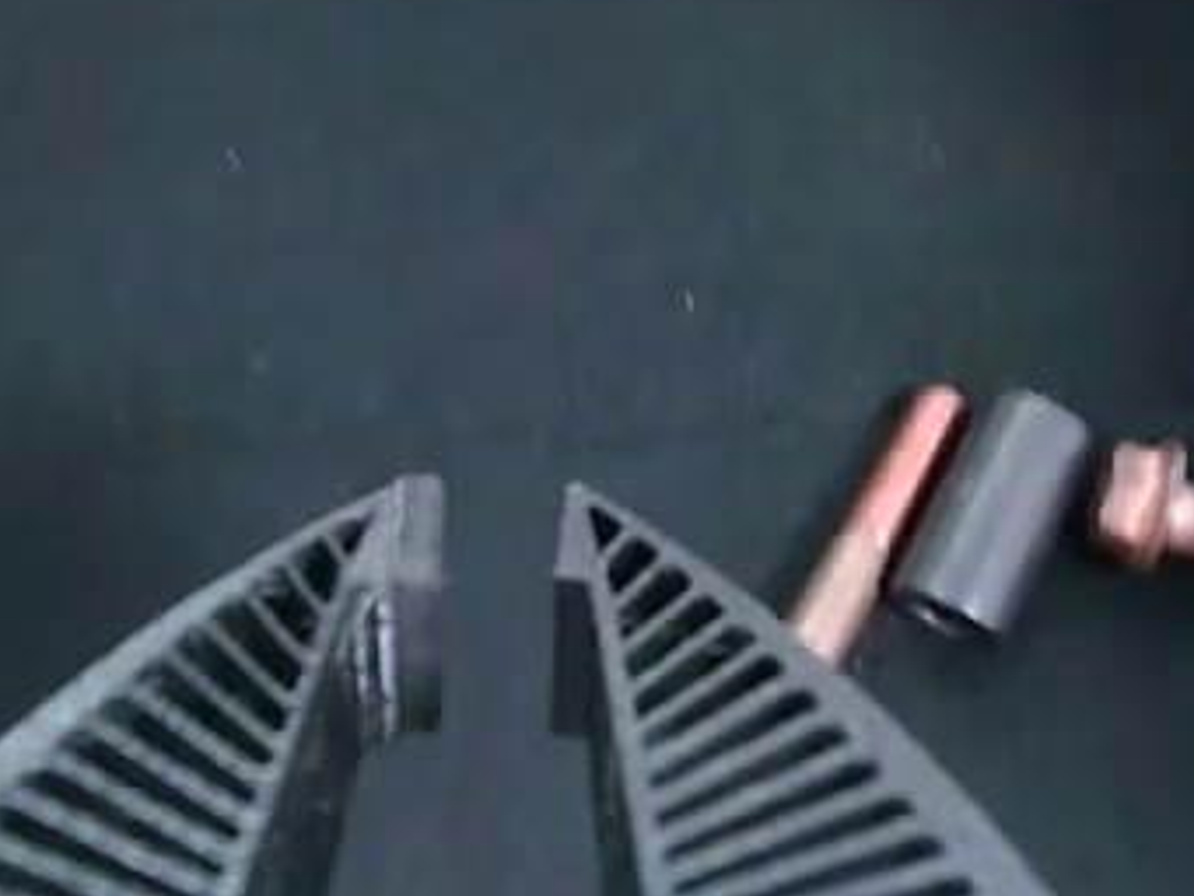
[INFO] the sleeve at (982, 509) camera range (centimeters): 22.4
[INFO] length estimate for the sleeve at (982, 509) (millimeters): 36
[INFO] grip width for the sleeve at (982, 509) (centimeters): 1.7
